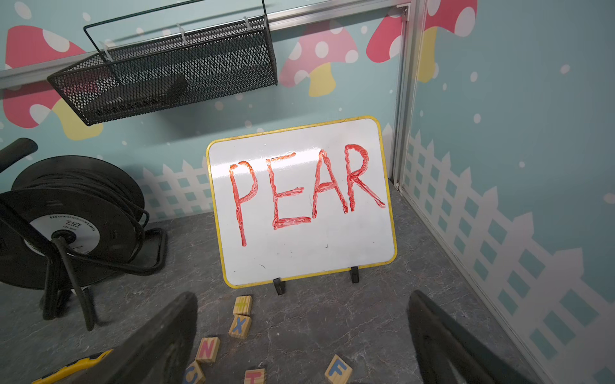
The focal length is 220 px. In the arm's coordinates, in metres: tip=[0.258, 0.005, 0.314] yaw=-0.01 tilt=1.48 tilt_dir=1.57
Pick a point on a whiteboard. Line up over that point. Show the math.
Whiteboard: pixel (299, 245)
Where the gripper would land: below the image
Offset right in the image: about -0.042 m
Offset up in the image: about 0.256 m
Image right, in the arm's axes = (cos(yaw), sin(yaw)) = (cos(-0.01), sin(-0.01)) = (1.000, -0.010)
Image up, in the arm's axes = (-sin(yaw), cos(yaw)) = (0.010, 1.000)
Move = offset right * image right + offset up * image up = -0.042 * (1.000, -0.010) + 0.256 * (0.010, 1.000) = (-0.039, 0.256) m
Goal = tip + move = (0.258, 0.005) + (-0.039, 0.256) = (0.219, 0.261) m
Length of the move = sqrt((-0.039)^2 + 0.256^2) = 0.259 m
Lined up to begin with (within 0.02 m)? 0.259 >= 0.02, so no
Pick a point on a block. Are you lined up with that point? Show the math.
Block: pixel (210, 343)
Where the gripper would land: below the image
Offset right in the image: about -0.206 m
Offset up in the image: about 0.127 m
Image right, in the arm's axes = (cos(yaw), sin(yaw)) = (cos(-0.01), sin(-0.01)) = (1.000, -0.010)
Image up, in the arm's axes = (-sin(yaw), cos(yaw)) = (0.010, 1.000)
Move = offset right * image right + offset up * image up = -0.206 * (1.000, -0.010) + 0.127 * (0.010, 1.000) = (-0.205, 0.129) m
Goal = tip + move = (0.258, 0.005) + (-0.205, 0.129) = (0.053, 0.134) m
Length of the move = sqrt((-0.205)^2 + 0.129^2) = 0.242 m
Lined up (within 0.02 m)? 0.242 >= 0.02, so no
